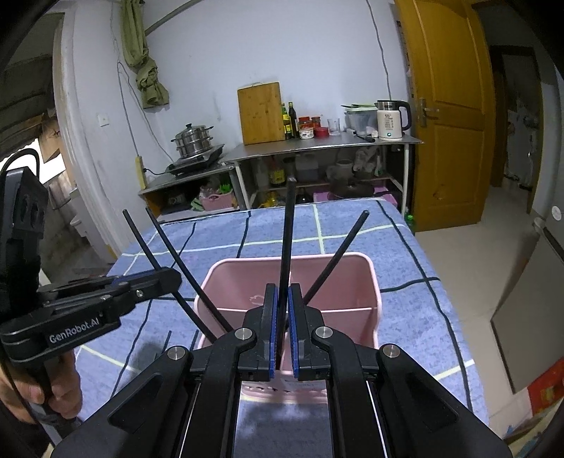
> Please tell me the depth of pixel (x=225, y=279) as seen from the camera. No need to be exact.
Looks like 213 millimetres.
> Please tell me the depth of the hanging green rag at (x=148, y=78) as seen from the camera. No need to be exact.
It's roughly 1050 millimetres from the lens.
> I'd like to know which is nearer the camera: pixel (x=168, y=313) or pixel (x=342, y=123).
The nearer one is pixel (x=168, y=313).
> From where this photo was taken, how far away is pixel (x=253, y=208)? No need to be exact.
Roughly 1417 millimetres from the viewpoint.
